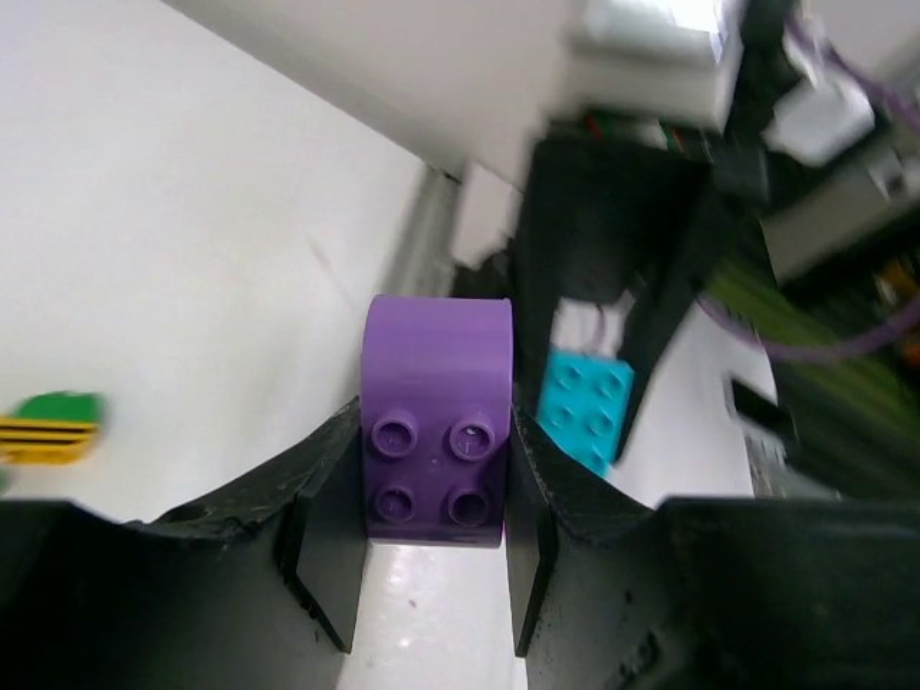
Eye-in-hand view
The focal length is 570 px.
As the crow flies, the teal lego at pixel column 585, row 388 to the small purple lego at pixel column 436, row 355 is 11 cm.
